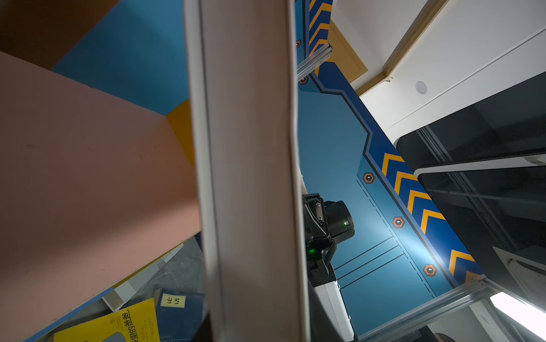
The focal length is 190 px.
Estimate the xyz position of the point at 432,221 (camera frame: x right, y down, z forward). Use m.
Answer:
(0.645, 0.196, 0.741)

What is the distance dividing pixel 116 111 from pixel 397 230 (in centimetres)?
93.4

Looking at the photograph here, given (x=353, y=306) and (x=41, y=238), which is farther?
(x=353, y=306)

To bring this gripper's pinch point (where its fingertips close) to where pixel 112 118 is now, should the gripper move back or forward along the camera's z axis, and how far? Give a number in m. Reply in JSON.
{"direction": "forward", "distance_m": 0.128}

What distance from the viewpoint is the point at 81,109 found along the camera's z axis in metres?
0.189

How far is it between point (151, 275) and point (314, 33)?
95.1 cm

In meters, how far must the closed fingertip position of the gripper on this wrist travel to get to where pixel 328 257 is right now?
0.341

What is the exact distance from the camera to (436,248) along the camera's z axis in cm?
73.3

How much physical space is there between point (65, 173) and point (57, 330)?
0.467 m

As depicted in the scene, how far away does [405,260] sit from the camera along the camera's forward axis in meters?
0.751

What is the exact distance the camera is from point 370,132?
80.6 centimetres

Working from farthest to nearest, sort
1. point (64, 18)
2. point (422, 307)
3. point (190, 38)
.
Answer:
point (422, 307) > point (64, 18) > point (190, 38)

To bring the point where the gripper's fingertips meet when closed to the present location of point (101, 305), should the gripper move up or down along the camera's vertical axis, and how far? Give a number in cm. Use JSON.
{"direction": "down", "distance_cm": 26.0}

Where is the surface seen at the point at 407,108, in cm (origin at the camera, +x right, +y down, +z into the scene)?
(169.9, -66.4, 228.7)

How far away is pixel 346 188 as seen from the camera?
0.811 meters

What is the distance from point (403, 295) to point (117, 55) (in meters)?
1.152

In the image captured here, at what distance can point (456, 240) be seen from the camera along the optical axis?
72.2 centimetres

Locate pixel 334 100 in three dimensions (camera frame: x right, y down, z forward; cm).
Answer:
(30.2, -27.8, 84.3)

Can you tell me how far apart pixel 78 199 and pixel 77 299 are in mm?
64

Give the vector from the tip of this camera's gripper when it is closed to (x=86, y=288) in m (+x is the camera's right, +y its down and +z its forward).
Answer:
(-0.103, 0.014, 0.016)

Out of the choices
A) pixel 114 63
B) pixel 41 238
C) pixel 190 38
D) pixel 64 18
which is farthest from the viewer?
pixel 114 63

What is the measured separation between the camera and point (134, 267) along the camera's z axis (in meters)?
0.147

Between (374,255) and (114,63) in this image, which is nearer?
(114,63)

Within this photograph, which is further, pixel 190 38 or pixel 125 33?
pixel 125 33

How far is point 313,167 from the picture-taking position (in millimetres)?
844

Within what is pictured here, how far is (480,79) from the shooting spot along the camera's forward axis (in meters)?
1.416

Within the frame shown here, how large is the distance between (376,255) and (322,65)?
789 mm
